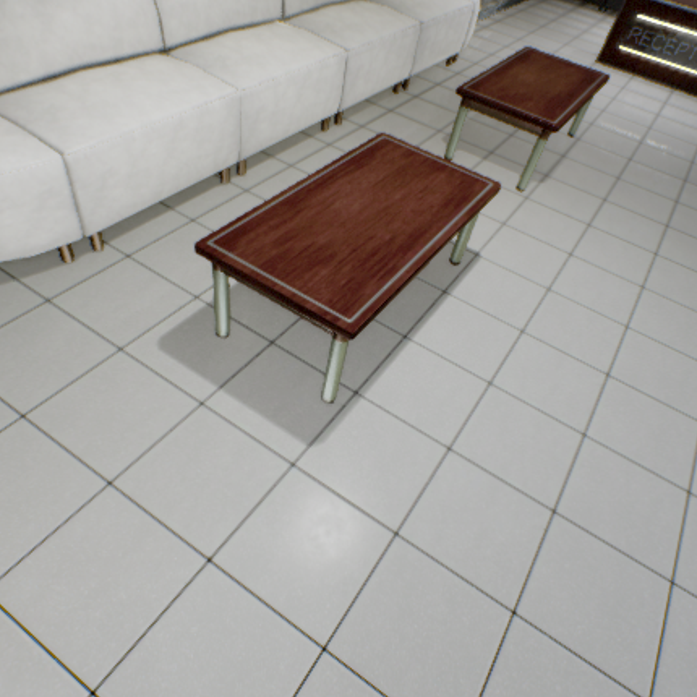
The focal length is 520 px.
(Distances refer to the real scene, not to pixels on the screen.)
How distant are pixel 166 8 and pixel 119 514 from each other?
297cm

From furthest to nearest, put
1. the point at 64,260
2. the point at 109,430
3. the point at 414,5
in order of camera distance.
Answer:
1. the point at 414,5
2. the point at 64,260
3. the point at 109,430

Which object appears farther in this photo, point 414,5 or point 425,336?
point 414,5

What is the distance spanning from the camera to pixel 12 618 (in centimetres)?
158

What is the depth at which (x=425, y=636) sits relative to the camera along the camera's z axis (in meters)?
1.74

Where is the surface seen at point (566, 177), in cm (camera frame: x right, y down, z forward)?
(181, -141, 445)

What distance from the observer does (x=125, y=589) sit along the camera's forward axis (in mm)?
1692

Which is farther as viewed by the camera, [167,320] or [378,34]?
[378,34]

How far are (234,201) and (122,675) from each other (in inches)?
107

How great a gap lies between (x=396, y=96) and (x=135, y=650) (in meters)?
4.98

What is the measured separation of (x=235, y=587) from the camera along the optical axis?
5.75ft

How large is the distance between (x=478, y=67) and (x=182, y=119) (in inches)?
174

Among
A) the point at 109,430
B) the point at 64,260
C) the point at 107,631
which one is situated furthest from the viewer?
the point at 64,260

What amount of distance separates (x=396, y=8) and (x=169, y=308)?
3.82 meters

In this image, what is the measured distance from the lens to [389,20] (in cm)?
454

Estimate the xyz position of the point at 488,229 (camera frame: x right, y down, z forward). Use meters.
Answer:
(0.97, -0.81, 3.68)

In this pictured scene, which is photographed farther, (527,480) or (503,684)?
(527,480)

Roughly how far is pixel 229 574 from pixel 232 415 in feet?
2.28

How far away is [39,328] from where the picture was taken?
2419 millimetres

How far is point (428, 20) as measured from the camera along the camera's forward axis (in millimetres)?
4858

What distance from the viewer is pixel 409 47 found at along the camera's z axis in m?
4.74

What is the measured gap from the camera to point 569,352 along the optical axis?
2.91 m

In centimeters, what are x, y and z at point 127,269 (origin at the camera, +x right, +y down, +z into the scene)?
(-119, -41, 280)
